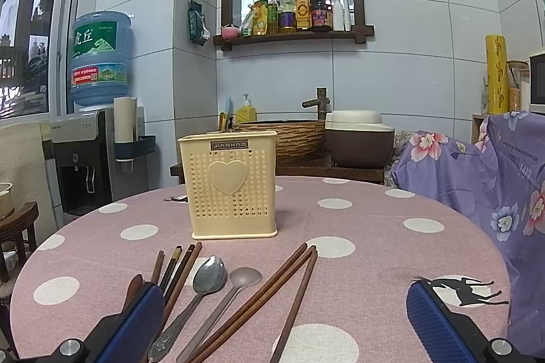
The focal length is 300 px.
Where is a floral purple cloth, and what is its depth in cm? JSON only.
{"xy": [538, 178], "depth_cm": 63.5}
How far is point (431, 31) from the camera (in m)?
1.145
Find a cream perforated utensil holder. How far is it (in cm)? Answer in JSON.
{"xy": [230, 169], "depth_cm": 41.9}
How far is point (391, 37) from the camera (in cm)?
120.2
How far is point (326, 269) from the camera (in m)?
0.356
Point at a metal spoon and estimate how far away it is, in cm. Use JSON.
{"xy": [211, 275], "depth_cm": 31.7}
